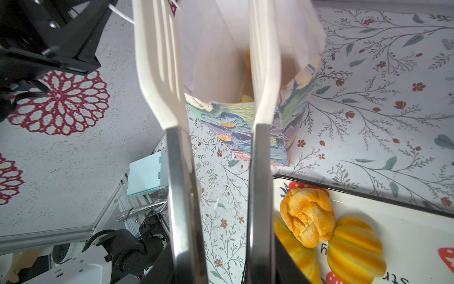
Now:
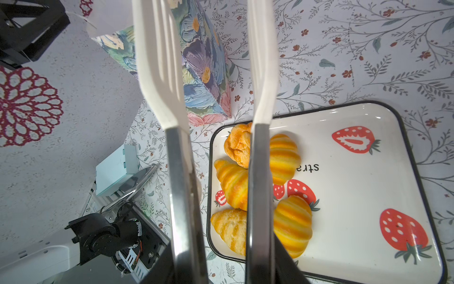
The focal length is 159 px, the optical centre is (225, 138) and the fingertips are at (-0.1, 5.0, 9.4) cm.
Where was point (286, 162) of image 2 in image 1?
[366, 269]
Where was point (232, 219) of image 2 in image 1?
out of view
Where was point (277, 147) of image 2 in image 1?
[356, 244]
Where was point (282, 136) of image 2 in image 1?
[363, 225]
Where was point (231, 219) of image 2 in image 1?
out of view
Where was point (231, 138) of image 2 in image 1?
[292, 202]
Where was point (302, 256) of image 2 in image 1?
out of view
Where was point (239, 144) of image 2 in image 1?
[301, 214]
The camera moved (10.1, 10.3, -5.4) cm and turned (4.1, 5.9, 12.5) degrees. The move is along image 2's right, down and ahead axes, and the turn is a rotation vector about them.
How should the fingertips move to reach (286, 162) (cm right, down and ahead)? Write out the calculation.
Match in image 1: (366, 269)
Lens distortion: small
With the camera's turn undone = (366, 269) rotated by (-4.1, -5.9, -12.5) degrees = (370, 244)
Disparity in x = 370 - 286 = 84 px
Pixels from centre = 370 - 225 = 145 px
Depth = (focal length * move right - pixels from centre * move ahead) / disparity = (159 * 10.1 - 145 * (-5.4)) / 84 = (1605.9 - (-783)) / 84 = 2388.9 / 84 = 28.4 cm
Right of the camera ≈ 10.9 cm
Down from the camera ≈ 4.0 cm
Offset = (right, down, depth) - fingertips = (10.9, 4.0, 28.4) - (-0.1, 5.0, 9.4) = (11.0, -1.0, 19.0) cm
If I closed now, would that point be between the fingertips? no
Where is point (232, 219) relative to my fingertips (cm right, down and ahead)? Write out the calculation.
Match in image 1: out of view, so can't triangulate
Depth ≈ 30.3 cm
Right of the camera ≈ 1.3 cm
Down from the camera ≈ 14.6 cm
Offset = (right, down, depth) - fingertips = (1.3, 14.6, 30.3) - (-0.1, 5.0, 9.4) = (1.4, 9.6, 20.9) cm
If I closed now, would that point be between the fingertips? no
